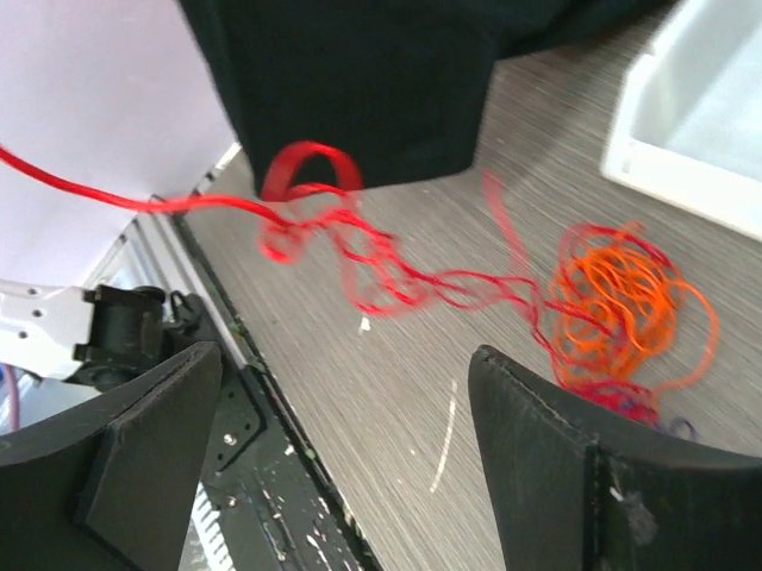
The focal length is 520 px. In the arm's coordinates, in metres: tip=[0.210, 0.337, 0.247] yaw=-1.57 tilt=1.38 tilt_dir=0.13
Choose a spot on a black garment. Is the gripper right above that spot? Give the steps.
Black garment: pixel (358, 76)
Spot straight below the gripper: (547, 458)
Error right in the image ≈ -0.027 m
Error up in the image ≈ 0.183 m
Image right, in the arm's axes = (cos(yaw), sin(yaw)) = (cos(-1.57), sin(-1.57)) = (0.001, -1.000)
Image up, in the arm's axes = (-sin(yaw), cos(yaw)) = (1.000, 0.001)
Move = error right * image right + error up * image up = -0.027 * (0.001, -1.000) + 0.183 * (1.000, 0.001) = (0.183, 0.027) m
Target = tip + move = (0.210, 0.337) + (0.183, 0.027) = (0.393, 0.364) m
Distance to move = sqrt(0.183^2 + 0.027^2) = 0.185 m
Lined up (within 0.02 m)? 0.185 >= 0.02, so no
